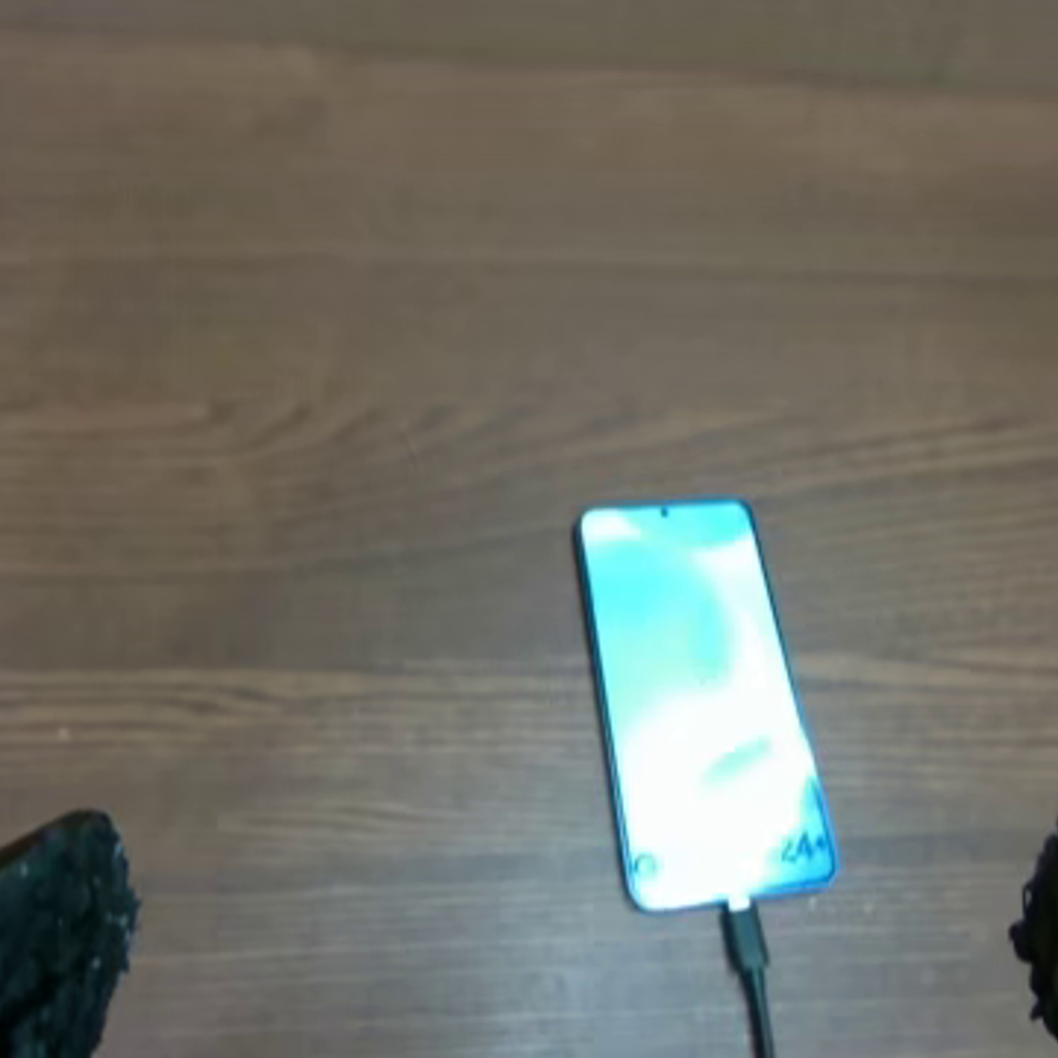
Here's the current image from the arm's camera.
**Teleop here, how wide is the phone at 721,806 so I can set the jaws? Use a full sentence.**
The real-world width of the phone at 721,806 is close to 7 centimetres.

**please estimate depth for the phone at 721,806
Use a full sentence.**
The camera is separated from the phone at 721,806 by 34 centimetres.

**Sanity check: how long is the phone at 721,806 really? Use a full sentence.**
Along its longest axis, the phone at 721,806 measures 16 centimetres.

